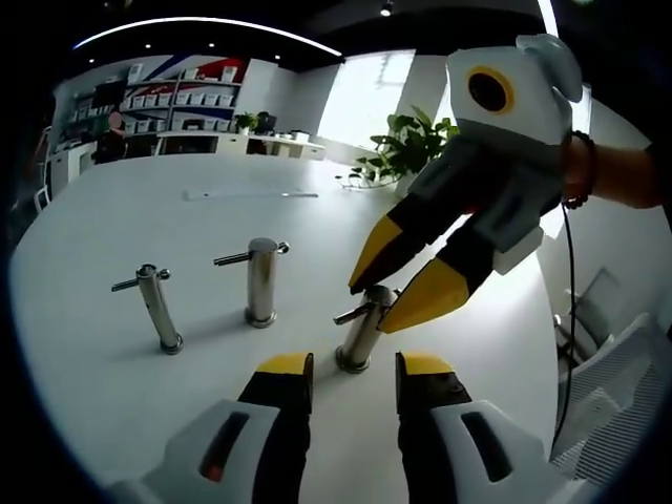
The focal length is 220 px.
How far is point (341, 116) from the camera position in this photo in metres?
3.408

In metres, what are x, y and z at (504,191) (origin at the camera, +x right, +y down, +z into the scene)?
(0.084, -0.034, 0.095)

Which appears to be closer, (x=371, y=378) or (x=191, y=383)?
(x=191, y=383)

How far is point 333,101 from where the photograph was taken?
3513 millimetres

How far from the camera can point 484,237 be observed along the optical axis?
0.093m

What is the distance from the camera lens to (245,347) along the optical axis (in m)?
0.131

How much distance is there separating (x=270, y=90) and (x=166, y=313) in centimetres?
576.5

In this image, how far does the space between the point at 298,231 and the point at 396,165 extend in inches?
19.77

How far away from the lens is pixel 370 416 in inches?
4.41

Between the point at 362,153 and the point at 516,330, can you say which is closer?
the point at 516,330

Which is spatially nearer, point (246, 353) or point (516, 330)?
point (246, 353)

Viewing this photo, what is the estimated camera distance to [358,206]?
51.3 cm

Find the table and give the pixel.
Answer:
(106, 232)

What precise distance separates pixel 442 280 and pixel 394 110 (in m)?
3.331

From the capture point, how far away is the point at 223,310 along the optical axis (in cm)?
15.0

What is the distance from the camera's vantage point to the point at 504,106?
7.0 cm

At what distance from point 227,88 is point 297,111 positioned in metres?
1.826

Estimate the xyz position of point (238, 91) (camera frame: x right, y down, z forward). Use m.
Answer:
(-2.476, -3.631, 3.478)
